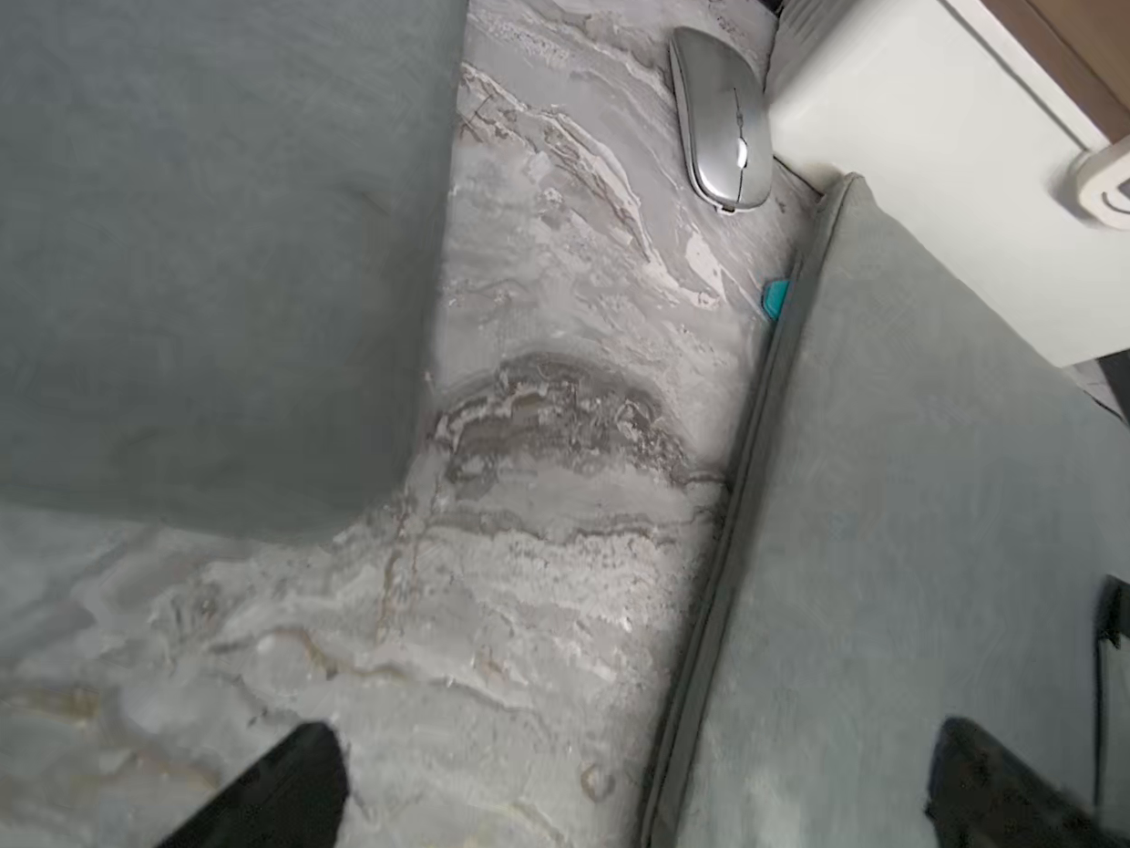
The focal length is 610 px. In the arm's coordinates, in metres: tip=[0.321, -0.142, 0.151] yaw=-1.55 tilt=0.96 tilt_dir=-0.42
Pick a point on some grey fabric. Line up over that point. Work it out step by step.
Grey fabric: at (116, 110)
Where the gripper would land: (432, 724)
Offset right in the picture ~ -0.118 m
Offset up in the picture ~ 0.159 m
Picture right, in the arm's axes = (cos(yaw), sin(yaw)) = (cos(-1.55), sin(-1.55)) = (0.021, -1.000)
Picture up, in the arm's axes = (-sin(yaw), cos(yaw)) = (1.000, 0.021)
Move = offset right * picture right + offset up * picture up = -0.118 * (0.021, -1.000) + 0.159 * (1.000, 0.021) = (0.157, 0.121) m
New position = tip + move = (0.321, -0.142) + (0.157, 0.121) = (0.478, -0.021) m
Length of the move = sqrt(0.157**2 + 0.121**2) = 0.198 m
Lined up before moving (within 0.02 m)? 0.198 >= 0.02, so no
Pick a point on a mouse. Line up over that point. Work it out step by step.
Mouse: at (723, 118)
Where the gripper would land: (432, 724)
Offset right in the picture ~ 0.121 m
Offset up in the picture ~ 0.293 m
Picture right, in the arm's axes = (cos(yaw), sin(yaw)) = (cos(-1.55), sin(-1.55)) = (0.021, -1.000)
Picture up, in the arm's axes = (-sin(yaw), cos(yaw)) = (1.000, 0.021)
Move = offset right * picture right + offset up * picture up = 0.121 * (0.021, -1.000) + 0.293 * (1.000, 0.021) = (0.296, -0.115) m
New position = tip + move = (0.321, -0.142) + (0.296, -0.115) = (0.617, -0.257) m
Length of the move = sqrt(0.296**2 + (-0.115)**2) = 0.318 m
Lined up before moving (within 0.02 m)? 0.318 >= 0.02, so no
